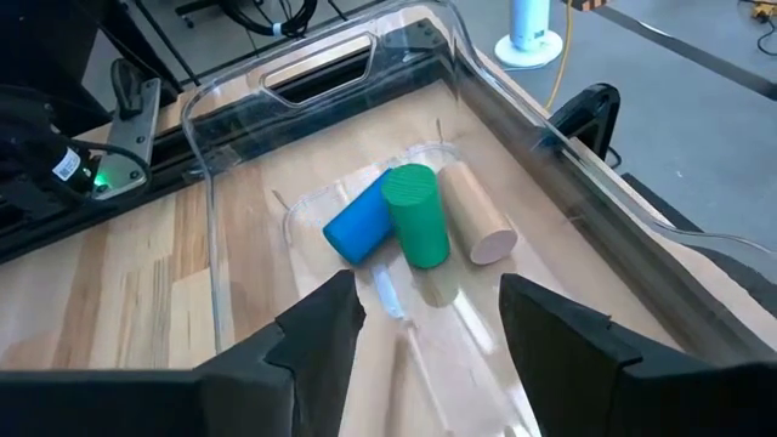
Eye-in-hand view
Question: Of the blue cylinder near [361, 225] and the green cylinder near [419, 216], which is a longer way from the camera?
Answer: blue cylinder

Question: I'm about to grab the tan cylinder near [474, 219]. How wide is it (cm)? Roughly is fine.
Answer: 3

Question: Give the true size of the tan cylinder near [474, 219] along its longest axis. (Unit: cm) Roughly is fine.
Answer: 7

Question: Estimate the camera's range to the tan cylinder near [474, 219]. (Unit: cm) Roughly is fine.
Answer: 22

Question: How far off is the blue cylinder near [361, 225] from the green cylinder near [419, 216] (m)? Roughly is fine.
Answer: 0.05

